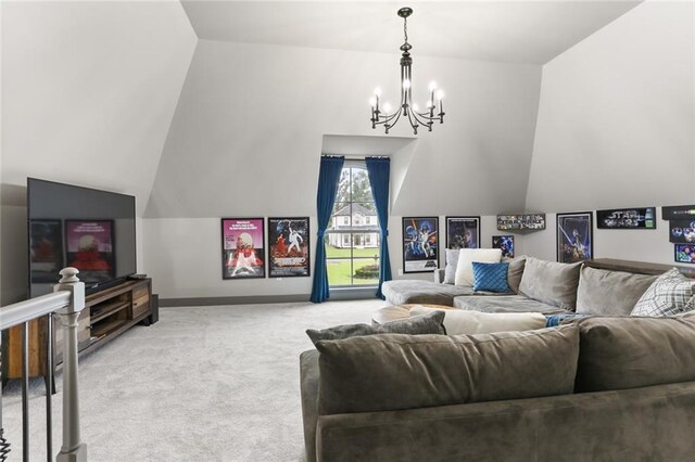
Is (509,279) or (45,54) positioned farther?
(509,279)

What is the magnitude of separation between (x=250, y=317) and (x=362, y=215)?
8.35 ft

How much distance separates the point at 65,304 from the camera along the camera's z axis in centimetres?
151

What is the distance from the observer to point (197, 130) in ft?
15.7

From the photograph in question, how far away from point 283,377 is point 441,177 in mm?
3975

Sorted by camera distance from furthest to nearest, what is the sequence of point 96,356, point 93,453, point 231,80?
point 231,80
point 96,356
point 93,453

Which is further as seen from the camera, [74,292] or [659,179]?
[659,179]

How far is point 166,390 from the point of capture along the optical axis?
2.88 m

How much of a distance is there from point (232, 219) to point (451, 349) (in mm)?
5190

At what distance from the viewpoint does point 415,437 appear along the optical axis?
1.06 meters

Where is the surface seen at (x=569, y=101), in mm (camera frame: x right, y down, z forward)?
(2628, -1536, 4457)

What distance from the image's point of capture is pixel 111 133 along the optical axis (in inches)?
148

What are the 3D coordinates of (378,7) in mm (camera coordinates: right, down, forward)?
(271, -1966, 3301)

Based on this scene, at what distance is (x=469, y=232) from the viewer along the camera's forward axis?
6582 mm

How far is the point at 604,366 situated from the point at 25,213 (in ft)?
13.5

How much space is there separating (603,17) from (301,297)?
5067 mm

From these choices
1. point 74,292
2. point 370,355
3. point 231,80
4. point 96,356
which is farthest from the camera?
point 231,80

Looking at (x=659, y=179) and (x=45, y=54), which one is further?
(x=659, y=179)

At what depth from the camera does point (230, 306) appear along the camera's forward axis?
5758 mm

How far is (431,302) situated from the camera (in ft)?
14.4

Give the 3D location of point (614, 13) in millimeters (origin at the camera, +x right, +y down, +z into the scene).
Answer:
(2388, -1950, 3373)

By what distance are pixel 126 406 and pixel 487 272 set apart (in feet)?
12.6

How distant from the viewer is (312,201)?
591cm
